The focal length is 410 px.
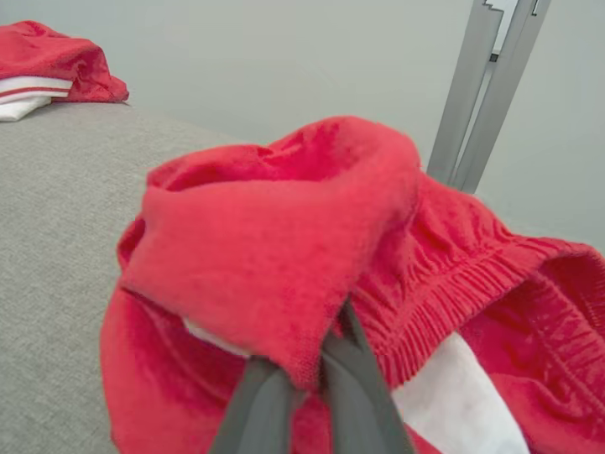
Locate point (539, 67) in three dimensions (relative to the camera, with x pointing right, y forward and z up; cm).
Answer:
(27.6, 49.3, 18.5)

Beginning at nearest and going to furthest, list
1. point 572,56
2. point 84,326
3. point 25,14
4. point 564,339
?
1. point 564,339
2. point 84,326
3. point 572,56
4. point 25,14

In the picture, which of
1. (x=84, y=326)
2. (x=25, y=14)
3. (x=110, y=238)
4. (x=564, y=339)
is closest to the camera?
(x=564, y=339)

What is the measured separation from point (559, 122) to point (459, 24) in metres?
0.168

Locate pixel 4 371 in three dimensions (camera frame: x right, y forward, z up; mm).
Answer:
(-117, 156, -57)

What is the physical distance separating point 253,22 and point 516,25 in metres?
0.353

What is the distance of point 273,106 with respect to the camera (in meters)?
0.678

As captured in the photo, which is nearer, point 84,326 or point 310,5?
point 84,326

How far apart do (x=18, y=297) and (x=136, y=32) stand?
2.234 feet

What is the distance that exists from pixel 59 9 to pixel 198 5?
338mm

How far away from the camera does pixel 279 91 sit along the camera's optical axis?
0.662 metres

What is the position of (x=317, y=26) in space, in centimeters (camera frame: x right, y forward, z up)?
(2.1, 58.7, 27.5)

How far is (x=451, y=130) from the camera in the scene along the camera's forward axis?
22.48 inches

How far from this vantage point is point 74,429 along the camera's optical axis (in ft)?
0.459

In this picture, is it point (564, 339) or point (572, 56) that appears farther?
point (572, 56)

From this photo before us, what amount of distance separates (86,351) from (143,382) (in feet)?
0.216

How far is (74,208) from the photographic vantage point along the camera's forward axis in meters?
0.249

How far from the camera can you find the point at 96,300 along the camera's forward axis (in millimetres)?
189

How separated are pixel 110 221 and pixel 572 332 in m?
0.232

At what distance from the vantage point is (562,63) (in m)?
0.481

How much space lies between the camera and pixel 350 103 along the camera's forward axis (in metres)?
0.617

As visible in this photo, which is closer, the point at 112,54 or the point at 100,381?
the point at 100,381

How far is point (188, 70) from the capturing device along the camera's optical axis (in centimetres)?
72.2
